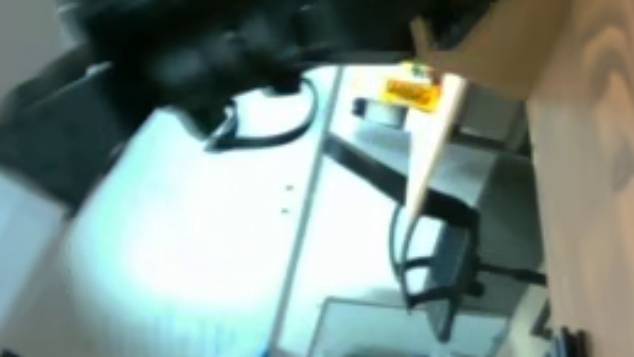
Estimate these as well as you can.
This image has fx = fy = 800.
<question>180 centimeters — is point (282, 331) closer than that to the camera? (yes/no)</question>
<answer>No.</answer>
<question>Looking at this photo, is point (424, 301) farther from the camera than point (221, 284)? (yes/no)</question>
<answer>No.</answer>
<question>Relative to the camera, is point (201, 255) nearer than point (370, 1)? (yes/no)</question>
<answer>No.</answer>
